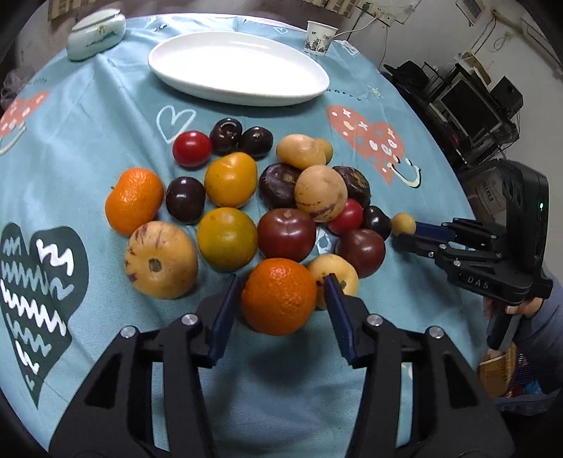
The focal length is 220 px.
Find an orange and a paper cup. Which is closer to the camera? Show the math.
Orange: pixel (278, 298), depth ≈ 10.2 cm
Paper cup: pixel (319, 45), depth ≈ 35.6 cm
Depths: 10.2 < 35.6
Answer: orange
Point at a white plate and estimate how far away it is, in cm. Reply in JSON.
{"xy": [227, 67], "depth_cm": 24.2}
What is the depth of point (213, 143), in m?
0.165
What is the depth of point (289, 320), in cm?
10.2
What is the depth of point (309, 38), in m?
0.349
